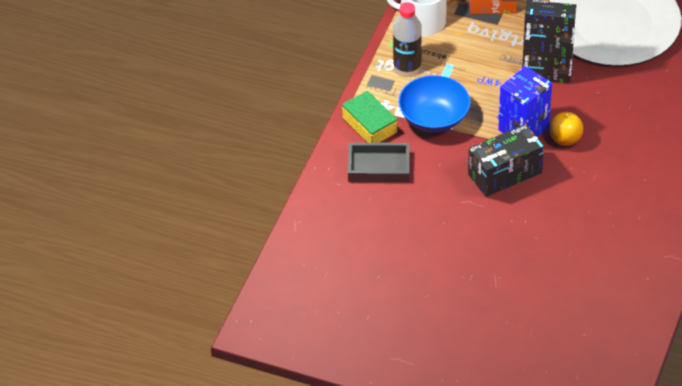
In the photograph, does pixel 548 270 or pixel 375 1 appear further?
pixel 375 1

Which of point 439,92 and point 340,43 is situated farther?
point 340,43

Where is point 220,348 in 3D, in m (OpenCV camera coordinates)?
(-0.210, 0.272, 4.207)

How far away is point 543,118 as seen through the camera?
4.49m

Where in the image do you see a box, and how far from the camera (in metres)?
(525,102), 4.410 metres

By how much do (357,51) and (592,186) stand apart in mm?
1646

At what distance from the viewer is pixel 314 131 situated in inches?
229.06

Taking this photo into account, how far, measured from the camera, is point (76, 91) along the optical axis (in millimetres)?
5922

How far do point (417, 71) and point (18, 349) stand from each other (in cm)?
130.3

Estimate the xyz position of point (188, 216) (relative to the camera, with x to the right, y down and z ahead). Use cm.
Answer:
(-35.7, 5.6, 564.7)

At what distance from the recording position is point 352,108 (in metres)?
4.52

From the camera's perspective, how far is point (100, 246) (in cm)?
559.3

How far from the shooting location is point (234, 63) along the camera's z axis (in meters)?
5.97

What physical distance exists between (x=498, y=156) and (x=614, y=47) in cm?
42.4

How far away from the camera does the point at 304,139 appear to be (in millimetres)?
5801

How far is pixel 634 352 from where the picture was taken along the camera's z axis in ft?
13.72

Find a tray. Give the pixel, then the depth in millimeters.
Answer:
[378, 162], 4483 millimeters

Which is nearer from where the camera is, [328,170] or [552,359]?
[552,359]

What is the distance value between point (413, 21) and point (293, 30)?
153.8 centimetres
